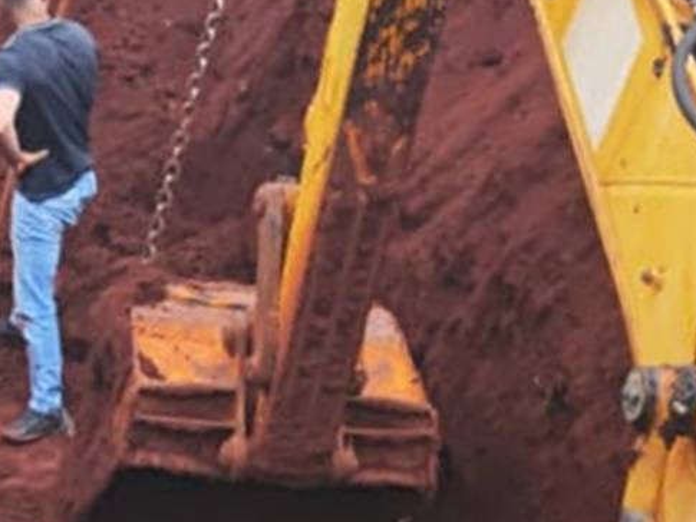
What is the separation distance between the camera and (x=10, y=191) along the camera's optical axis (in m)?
12.3

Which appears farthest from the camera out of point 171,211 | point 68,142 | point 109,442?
point 171,211

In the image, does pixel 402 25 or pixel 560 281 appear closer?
pixel 402 25

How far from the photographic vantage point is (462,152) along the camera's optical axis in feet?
36.3

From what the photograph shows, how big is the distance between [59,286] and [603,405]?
4.25 meters

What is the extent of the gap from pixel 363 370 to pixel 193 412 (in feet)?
2.22

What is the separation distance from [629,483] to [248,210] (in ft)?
24.5

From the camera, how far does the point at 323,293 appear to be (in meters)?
7.78

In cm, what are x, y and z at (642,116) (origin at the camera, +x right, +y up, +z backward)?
(65, 32, -524)

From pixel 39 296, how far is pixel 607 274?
8.68ft

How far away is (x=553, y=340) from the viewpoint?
955 cm

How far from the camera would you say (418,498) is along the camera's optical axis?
8756 mm

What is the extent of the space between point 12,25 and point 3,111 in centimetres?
569

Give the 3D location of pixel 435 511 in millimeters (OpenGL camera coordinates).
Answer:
(348, -1003, -9409)

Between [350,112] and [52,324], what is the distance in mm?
3468

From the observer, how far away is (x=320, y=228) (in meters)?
7.65

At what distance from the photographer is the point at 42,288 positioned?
10.5 metres

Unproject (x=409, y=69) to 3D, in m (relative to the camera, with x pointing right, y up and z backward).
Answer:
(0.19, 0.60, -7.39)

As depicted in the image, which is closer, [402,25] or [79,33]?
[402,25]

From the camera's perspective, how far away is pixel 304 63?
13.0 m

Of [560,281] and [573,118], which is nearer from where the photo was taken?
[573,118]

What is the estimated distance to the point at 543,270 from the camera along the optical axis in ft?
32.3

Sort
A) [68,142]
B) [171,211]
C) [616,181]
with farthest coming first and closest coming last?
[171,211] > [68,142] > [616,181]
